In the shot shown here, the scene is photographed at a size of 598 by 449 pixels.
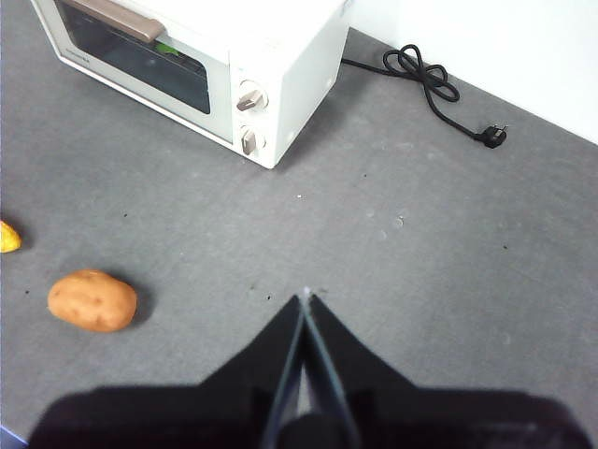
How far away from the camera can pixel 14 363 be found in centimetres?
45.3

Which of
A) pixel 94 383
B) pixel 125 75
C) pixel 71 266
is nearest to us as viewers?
pixel 94 383

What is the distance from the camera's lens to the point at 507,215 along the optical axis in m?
0.640

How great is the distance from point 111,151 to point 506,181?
596 millimetres

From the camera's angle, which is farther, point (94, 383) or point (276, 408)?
point (94, 383)

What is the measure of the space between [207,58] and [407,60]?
1.350ft

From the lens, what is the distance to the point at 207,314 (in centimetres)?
50.8

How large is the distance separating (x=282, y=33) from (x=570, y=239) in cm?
51.3

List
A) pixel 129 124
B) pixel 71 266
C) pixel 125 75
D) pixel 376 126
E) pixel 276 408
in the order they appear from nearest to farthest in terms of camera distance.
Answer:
pixel 276 408, pixel 71 266, pixel 125 75, pixel 129 124, pixel 376 126

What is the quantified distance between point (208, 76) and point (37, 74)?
1.076ft

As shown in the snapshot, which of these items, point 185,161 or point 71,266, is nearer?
point 71,266

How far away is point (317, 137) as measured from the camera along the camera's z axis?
2.161ft

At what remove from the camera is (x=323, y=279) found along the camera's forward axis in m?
0.551

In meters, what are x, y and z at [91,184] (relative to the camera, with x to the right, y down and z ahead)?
(-0.286, -0.051, 0.563)

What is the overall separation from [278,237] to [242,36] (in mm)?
250

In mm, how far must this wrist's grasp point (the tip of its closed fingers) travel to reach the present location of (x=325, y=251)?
437

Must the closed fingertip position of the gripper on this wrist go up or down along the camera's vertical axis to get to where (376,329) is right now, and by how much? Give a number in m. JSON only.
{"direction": "down", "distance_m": 0.108}

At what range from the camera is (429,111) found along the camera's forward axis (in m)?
0.718

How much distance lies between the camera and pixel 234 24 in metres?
0.448

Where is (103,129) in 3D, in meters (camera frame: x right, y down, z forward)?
(-0.290, -0.134, 0.604)

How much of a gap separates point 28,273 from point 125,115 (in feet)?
0.846

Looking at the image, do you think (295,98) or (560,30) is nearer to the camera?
(295,98)

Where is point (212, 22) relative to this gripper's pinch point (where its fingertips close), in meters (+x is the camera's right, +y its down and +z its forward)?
(-0.098, -0.236, 0.310)

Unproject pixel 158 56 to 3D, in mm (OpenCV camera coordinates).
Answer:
(-179, -201, 511)

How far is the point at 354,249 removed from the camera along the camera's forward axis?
57.7 cm

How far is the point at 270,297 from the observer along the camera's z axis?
529 mm

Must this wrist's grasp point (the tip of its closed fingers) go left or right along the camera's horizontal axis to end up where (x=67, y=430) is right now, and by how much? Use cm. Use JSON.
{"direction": "left", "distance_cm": 2.9}
